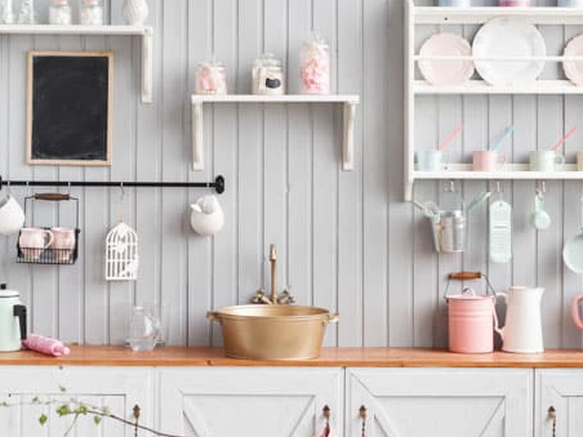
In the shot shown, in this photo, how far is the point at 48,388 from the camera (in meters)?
3.88

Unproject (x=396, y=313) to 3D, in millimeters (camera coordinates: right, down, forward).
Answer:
(370, 337, 4311)

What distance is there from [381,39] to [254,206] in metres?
0.73

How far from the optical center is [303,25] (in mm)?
4293

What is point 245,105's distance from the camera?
429 cm

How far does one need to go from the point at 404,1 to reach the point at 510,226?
0.86 metres

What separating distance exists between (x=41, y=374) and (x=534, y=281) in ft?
5.74

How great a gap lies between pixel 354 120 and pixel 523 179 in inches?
25.2

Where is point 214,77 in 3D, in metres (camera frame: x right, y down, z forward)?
(-0.26, -0.48, 4.15)

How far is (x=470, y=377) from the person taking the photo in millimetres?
3952

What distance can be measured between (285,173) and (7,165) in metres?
0.98

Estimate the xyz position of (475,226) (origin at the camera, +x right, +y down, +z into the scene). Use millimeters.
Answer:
(648, 28, 4350)

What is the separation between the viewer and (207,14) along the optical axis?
14.0 feet

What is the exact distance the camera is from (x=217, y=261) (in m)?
4.28

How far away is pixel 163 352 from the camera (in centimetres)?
408

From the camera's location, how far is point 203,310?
4274 mm

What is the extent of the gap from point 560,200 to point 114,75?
1633 mm

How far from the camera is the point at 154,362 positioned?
3.89m
